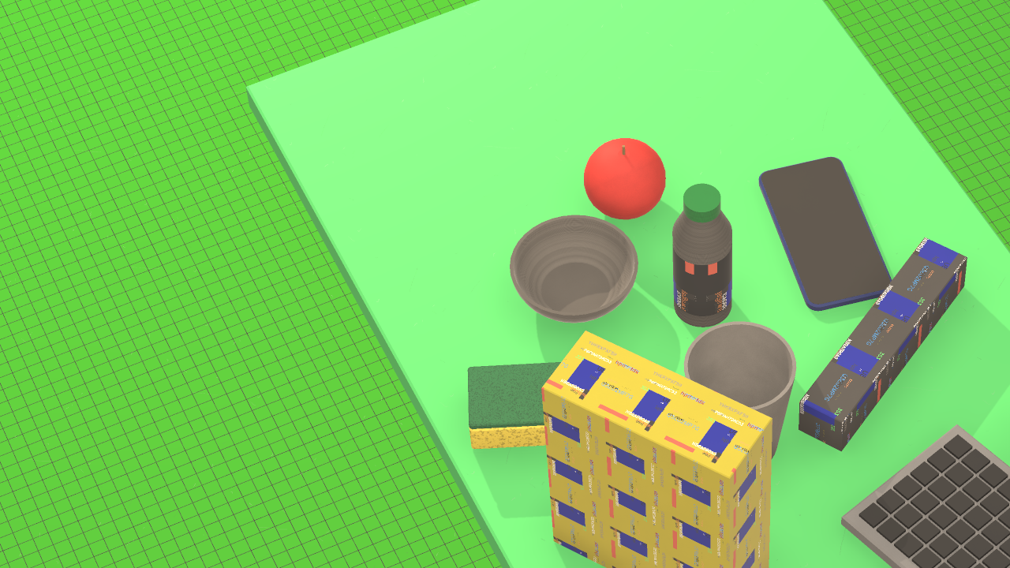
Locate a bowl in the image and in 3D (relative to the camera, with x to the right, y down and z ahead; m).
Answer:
(574, 268), at (0.058, -0.013, 2.496)

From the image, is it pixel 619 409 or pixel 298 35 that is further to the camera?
pixel 298 35

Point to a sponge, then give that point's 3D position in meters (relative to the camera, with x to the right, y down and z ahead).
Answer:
[507, 405], at (0.002, 0.097, 2.373)

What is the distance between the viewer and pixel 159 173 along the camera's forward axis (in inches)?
142.67

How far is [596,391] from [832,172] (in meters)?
0.465

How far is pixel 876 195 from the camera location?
2.532 m

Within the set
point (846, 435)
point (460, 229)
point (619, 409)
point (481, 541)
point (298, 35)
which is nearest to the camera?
point (619, 409)

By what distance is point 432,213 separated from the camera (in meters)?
2.547

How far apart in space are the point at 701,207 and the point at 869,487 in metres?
0.259

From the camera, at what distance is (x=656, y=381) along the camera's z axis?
216.8 centimetres

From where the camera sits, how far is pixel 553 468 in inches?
88.44

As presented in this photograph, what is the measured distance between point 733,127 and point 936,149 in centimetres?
104.0

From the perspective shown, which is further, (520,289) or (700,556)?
(520,289)

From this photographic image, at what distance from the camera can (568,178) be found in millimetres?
2563

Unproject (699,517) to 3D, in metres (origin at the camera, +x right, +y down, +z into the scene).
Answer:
(0.143, 0.172, 2.175)

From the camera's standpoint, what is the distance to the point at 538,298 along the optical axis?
247.4 cm

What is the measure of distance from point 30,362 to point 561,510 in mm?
1314

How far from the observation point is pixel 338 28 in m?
3.759

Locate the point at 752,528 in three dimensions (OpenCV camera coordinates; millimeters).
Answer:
(185, 183, 2213)
